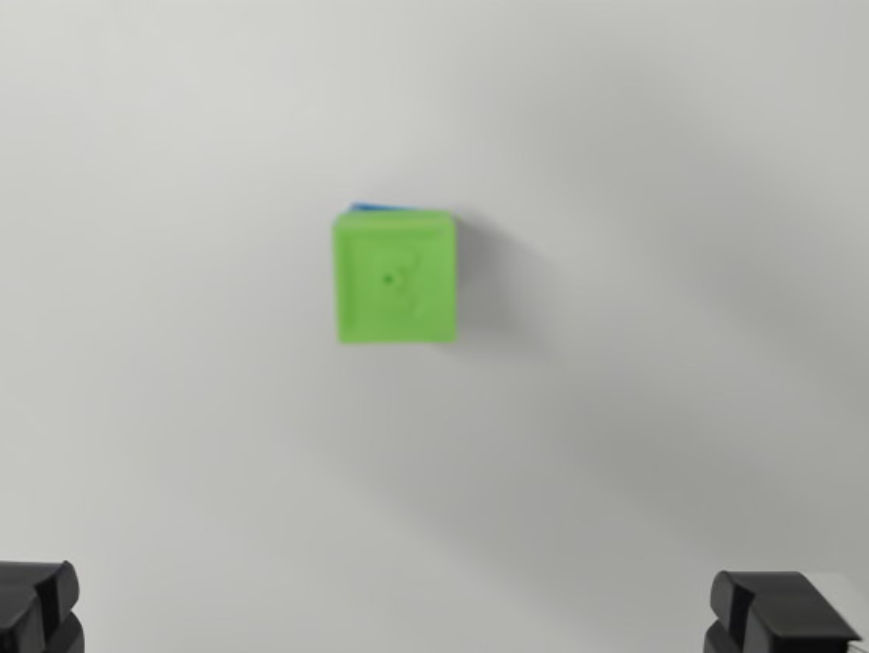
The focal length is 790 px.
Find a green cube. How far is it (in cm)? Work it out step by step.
Pixel: (396, 258)
Edge pixels: (336, 277), (455, 277)
Span in pixels = 455 - 336 = 119 px
Real span ≈ 5.3 cm
Depth = focal length × real span / span in pixels = 790 × 5.3 / 119 = 35.2 cm
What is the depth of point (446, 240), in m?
0.353
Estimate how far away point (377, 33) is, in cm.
42.2
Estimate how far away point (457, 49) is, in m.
0.424
